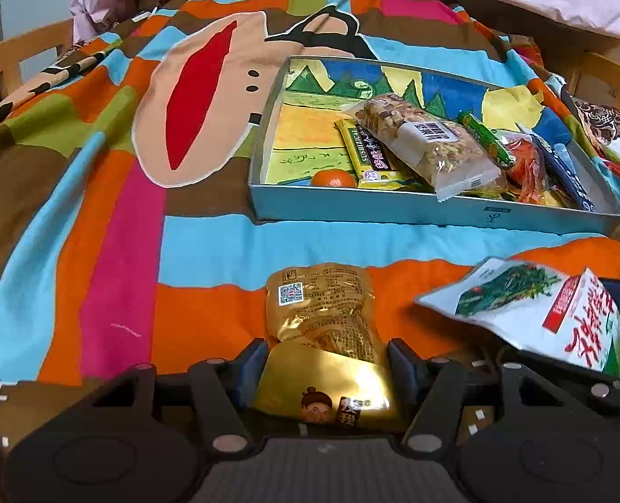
Input: What's the straight distance from the spot at pixel x=54, y=273 over to the bed blanket at x=115, y=247? Reply in plain English. If something is missing from the image, reply "none".
Output: approx 4.6 cm
Input: Which is closer to the camera if you compare the spot at pixel x=376, y=55 and the tray at x=370, y=213? Reply in plain English. If something is missing from the image, reply "none".
Output: The nearer one is the tray at x=370, y=213.
